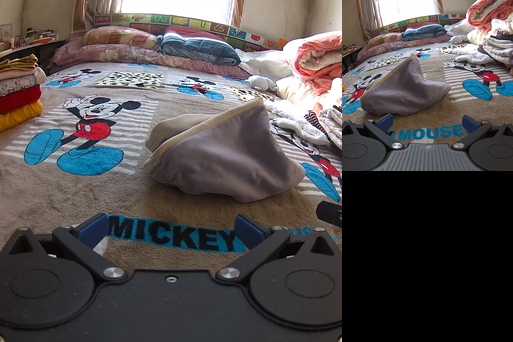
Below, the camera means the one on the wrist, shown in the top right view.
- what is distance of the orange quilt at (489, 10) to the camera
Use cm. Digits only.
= 58.2
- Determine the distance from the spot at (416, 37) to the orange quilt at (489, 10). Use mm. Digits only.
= 925
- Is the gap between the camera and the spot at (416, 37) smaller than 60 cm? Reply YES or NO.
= NO.
